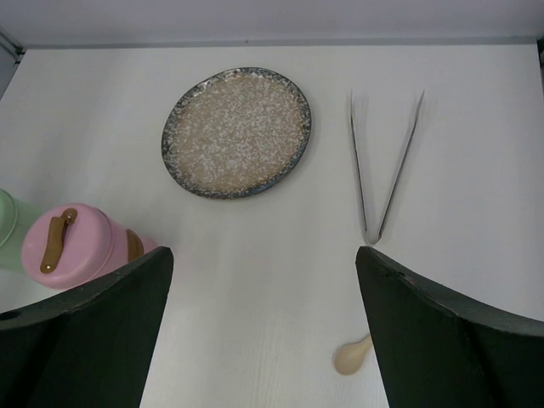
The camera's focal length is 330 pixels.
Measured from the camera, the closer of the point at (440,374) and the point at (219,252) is the point at (440,374).
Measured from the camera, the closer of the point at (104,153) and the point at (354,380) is the point at (354,380).
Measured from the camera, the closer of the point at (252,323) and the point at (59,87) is the point at (252,323).
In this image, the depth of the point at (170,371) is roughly 0.48 meters.
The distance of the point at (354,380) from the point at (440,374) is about 0.41 meters.
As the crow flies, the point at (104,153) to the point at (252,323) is 0.44 meters.
